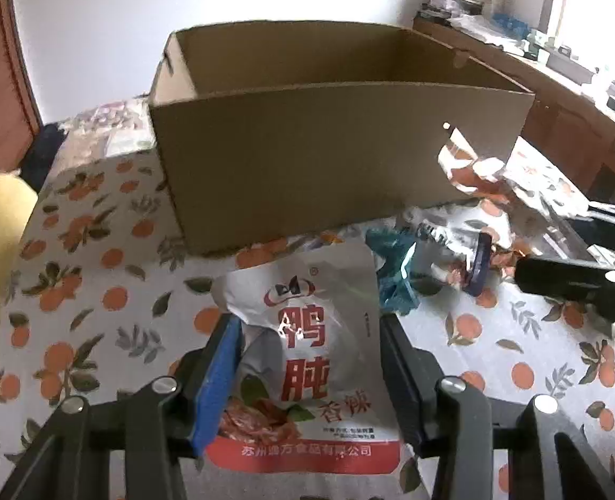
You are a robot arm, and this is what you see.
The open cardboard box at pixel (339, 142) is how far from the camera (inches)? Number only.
7.6
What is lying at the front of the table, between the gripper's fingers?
It is a white and red food packet with Chinese writing on it.
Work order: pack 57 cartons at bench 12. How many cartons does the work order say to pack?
57 cartons
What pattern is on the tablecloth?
It has orange fruit and grey-green leaves printed on a pale background.
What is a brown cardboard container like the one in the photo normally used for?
Packing, storing or shipping things
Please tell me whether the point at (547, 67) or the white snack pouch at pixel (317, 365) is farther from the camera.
point at (547, 67)
